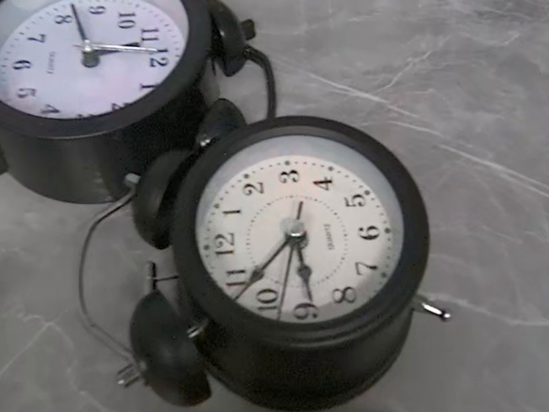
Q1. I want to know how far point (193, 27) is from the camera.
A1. ~22.4 cm

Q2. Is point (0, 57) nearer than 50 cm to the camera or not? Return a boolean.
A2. true

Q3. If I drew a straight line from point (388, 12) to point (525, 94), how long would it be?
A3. ~7.7 cm

